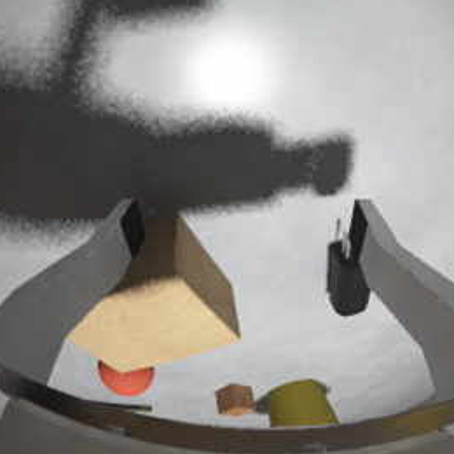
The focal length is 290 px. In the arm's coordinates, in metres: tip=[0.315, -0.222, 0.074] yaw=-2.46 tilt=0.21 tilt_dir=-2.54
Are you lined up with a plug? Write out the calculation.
Plug: pixel (348, 282)
Going straight down, the gripper lands at: (237, 192)
Offset right in the picture ≈ 0.051 m
Offset up in the picture ≈ -0.048 m
Picture right, in the arm's axes = (cos(yaw), sin(yaw)) = (cos(-2.46), sin(-2.46)) = (-0.777, -0.630)
Picture up, in the arm's axes = (-sin(yaw), cos(yaw)) = (0.630, -0.777)
Move = offset right × picture right + offset up × picture up = 0.051 × (-0.777, -0.630) + (-0.048) × (0.630, -0.777) = (-0.070, 0.005) m
New position = tip + move = (0.315, -0.222) + (-0.070, 0.005) = (0.245, -0.217) m
Length of the move = √((-0.070)² + 0.005²) = 0.070 m
Lined up (within 0.02 m)? 0.070 ≥ 0.02, so no
